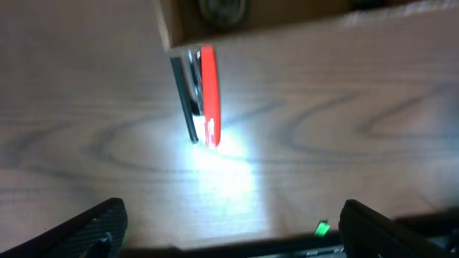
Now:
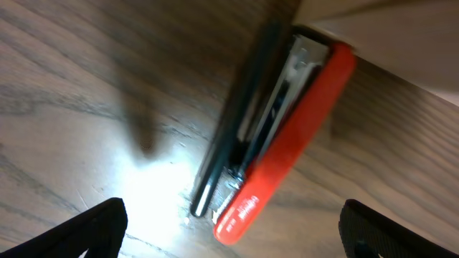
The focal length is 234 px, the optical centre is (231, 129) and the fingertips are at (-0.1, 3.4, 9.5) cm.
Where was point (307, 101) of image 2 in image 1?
[202, 68]
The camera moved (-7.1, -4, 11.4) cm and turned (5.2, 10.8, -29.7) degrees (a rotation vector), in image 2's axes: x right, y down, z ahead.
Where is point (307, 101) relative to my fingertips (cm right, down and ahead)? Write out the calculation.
In image 1: (202, 68)
Lens distortion: small
With the camera's turn undone = (202, 68) rotated by (-5.2, -10.8, 29.7) degrees = (188, 70)
Parallax in x = 188 - 307 = -119 px
Pixels from centre = 188 - 231 = -43 px
Depth = (focal length · move right - pixels from centre · move ahead) / parallax = (234 · (-7.1) - (-43) · 11.4) / (-119) = (-1661.4 - (-490.2)) / (-119) = -1171.2 / (-119) = 9.8 cm
Right of the camera = (x - centre x) · depth / focal length = (307 - 231) · 9.8 / 234 = 3.2 cm
Down from the camera = (y - centre y) · depth / focal length = (101 - 129) · 9.8 / 234 = -1.2 cm
Offset = (right, down, depth) - fingertips = (3.2, -1.2, 9.8) - (-0.1, 3.4, 9.5) = (3.3, -4.6, 0.3) cm
Between the fingers? no
